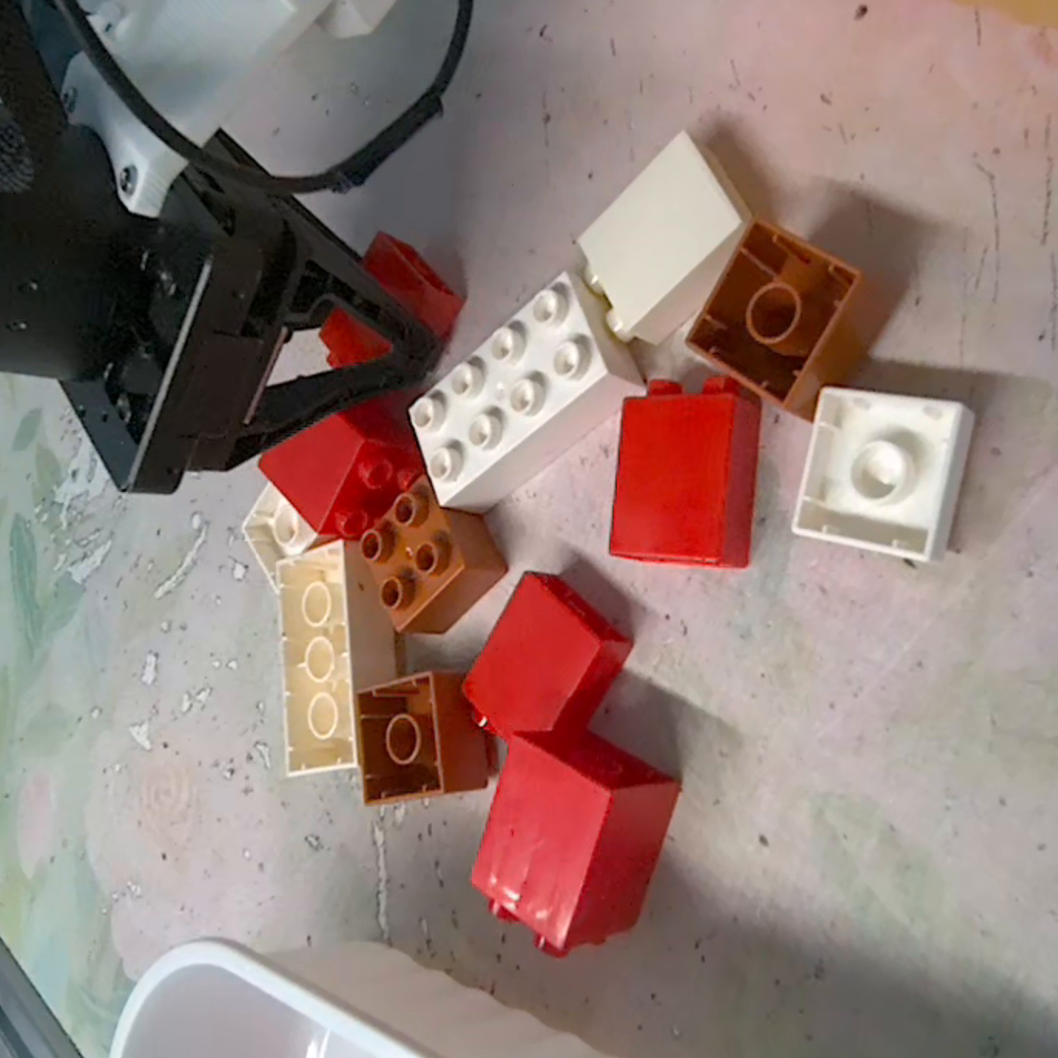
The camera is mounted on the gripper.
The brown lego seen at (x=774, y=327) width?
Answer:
Approx. 3.7 centimetres
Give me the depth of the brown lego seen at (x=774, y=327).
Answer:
Approx. 24.7 centimetres
